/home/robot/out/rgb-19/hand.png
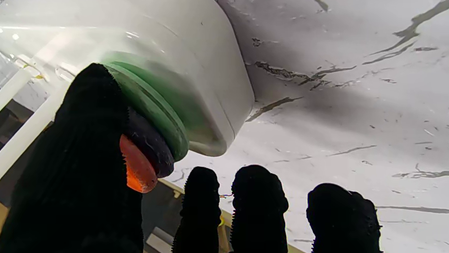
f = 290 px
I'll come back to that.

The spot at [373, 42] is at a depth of 3.8 inches.
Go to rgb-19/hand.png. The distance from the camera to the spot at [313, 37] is 4.1 inches.
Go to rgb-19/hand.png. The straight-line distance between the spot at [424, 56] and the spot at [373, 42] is 0.6 inches.
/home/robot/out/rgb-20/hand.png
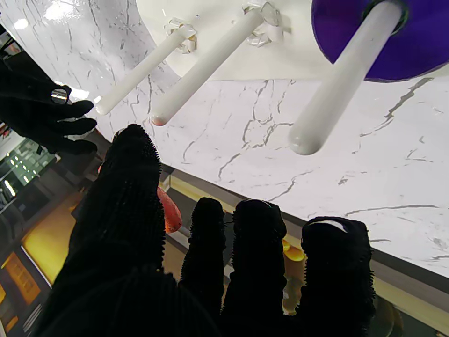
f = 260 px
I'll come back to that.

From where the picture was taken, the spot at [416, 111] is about 7.0 inches away.
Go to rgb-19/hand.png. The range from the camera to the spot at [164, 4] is 4.0 inches.
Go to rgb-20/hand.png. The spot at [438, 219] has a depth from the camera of 9.3 inches.
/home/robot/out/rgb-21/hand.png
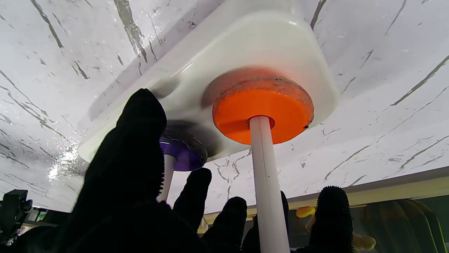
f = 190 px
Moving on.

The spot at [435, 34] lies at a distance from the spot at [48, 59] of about 9.5 inches.
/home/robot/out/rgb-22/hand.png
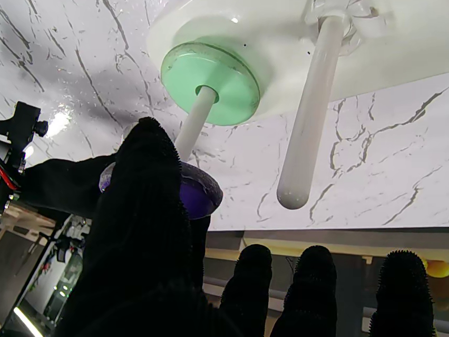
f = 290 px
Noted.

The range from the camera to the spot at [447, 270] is 18.9 inches.
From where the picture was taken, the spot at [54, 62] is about 10.9 inches away.
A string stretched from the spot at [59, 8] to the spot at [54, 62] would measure 2.9 inches.
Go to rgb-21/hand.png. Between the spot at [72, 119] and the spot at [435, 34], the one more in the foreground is the spot at [435, 34].
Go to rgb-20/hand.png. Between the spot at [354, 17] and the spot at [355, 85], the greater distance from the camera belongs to the spot at [354, 17].
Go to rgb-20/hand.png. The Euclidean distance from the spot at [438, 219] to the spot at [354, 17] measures 8.4 inches.
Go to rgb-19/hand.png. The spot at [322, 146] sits 6.2 inches from the camera.
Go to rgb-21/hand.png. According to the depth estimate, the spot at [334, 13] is 3.9 inches from the camera.
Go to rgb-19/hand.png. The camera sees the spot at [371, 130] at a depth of 5.1 inches.
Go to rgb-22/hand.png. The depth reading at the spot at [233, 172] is 14.4 inches.
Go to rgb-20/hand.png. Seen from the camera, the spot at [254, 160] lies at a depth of 13.9 inches.
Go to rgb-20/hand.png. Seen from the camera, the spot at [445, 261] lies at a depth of 10.7 inches.
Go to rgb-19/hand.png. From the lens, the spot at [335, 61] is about 4.3 inches away.
